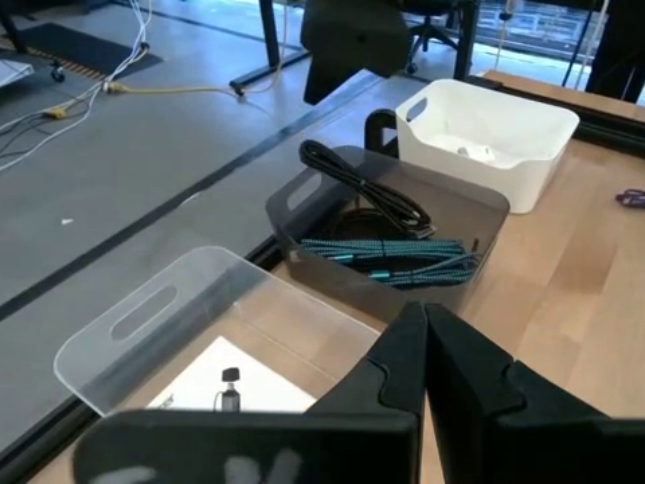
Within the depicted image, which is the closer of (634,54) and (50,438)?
(50,438)

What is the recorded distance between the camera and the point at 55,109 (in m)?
2.758

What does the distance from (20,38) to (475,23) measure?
10.931ft

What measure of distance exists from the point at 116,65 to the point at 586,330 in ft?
11.713

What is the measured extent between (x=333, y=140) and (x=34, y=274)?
1469 millimetres

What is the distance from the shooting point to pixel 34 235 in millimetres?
1925

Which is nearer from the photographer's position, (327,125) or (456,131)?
(456,131)

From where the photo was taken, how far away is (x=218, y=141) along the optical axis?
242.0 centimetres

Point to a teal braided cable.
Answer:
(386, 250)

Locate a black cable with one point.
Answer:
(366, 190)

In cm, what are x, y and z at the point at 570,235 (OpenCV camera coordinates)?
(27.8, -0.7, 46.0)

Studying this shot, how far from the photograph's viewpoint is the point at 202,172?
220.1 cm

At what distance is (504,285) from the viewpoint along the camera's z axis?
0.415 meters

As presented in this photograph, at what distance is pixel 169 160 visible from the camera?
7.545 ft

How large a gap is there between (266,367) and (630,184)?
1.660ft

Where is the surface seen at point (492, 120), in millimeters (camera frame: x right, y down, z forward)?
(229, -163, 564)

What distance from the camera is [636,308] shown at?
381mm

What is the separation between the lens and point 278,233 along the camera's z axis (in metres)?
0.401

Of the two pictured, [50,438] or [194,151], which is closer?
[50,438]
